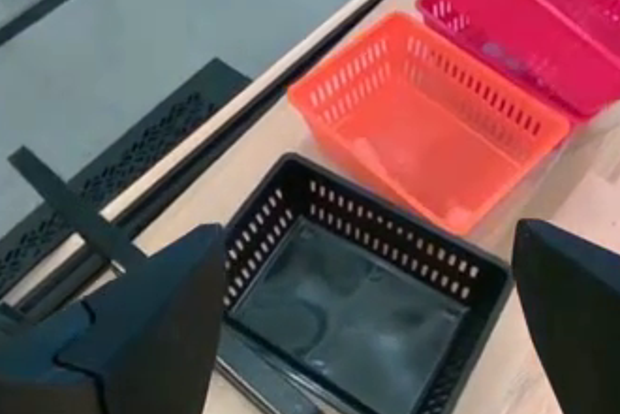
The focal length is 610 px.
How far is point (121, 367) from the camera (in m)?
0.063
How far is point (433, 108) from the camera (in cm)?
47.9
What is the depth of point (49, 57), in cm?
181.4
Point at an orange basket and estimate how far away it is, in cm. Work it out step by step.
Position in the image: (425, 125)
Opposite edges: (325, 58), (515, 182)
Size in pixels = √((515 − 325)² + (182 − 58)²) = 227 px
Actual size ≈ 16.4 cm
Depth = focal length × actual size ÷ size in pixels = 610 × 16.4 ÷ 227 = 44.1 cm
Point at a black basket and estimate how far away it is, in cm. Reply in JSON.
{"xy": [367, 298], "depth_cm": 39.6}
